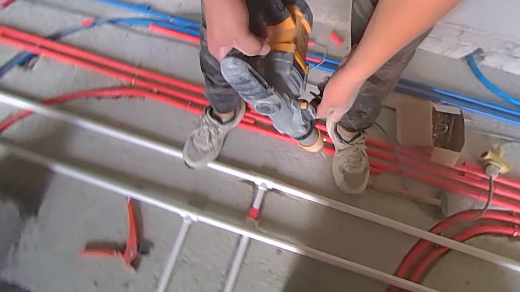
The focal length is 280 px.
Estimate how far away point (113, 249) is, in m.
0.826
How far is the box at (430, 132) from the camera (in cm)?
98.9
